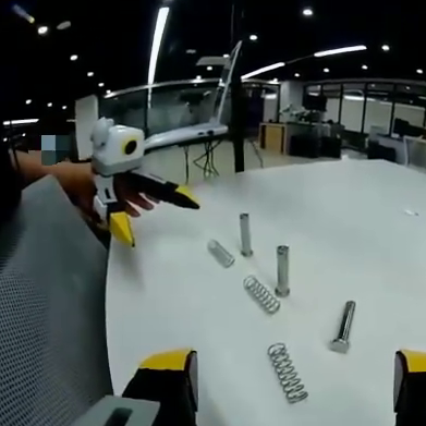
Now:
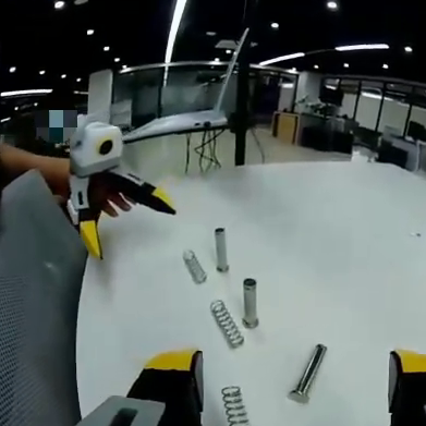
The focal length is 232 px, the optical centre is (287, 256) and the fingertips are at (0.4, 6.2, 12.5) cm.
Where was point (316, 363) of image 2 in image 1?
[350, 316]
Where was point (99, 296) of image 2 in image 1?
[128, 289]
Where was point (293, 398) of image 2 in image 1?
[334, 348]
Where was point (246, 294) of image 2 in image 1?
[279, 262]
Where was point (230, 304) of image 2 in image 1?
[261, 279]
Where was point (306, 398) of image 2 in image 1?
[347, 346]
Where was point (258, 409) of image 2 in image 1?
[304, 361]
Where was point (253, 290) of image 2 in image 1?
[285, 257]
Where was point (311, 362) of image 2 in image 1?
[346, 314]
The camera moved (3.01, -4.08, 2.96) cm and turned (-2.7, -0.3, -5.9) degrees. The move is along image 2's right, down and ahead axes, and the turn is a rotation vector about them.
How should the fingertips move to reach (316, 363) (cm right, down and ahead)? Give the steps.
Match in image 1: (350, 316)
Lens distortion: too large to triangulate
Estimated depth ≈ 18.9 cm
Right of the camera ≈ 2.6 cm
Down from the camera ≈ 9.5 cm
Offset = (right, down, depth) − fingertips = (2.6, 9.5, 18.9) − (0.4, 6.2, 12.5) = (2.2, 3.3, 6.4) cm
Between the fingers? no
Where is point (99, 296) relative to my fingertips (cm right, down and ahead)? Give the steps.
Match in image 1: (128, 289)
Lens distortion: too large to triangulate
Estimated depth ≈ 21.6 cm
Right of the camera ≈ -23.5 cm
Down from the camera ≈ 5.1 cm
Offset = (right, down, depth) − fingertips = (-23.5, 5.1, 21.6) − (0.4, 6.2, 12.5) = (-23.9, -1.1, 9.1) cm
Between the fingers? no
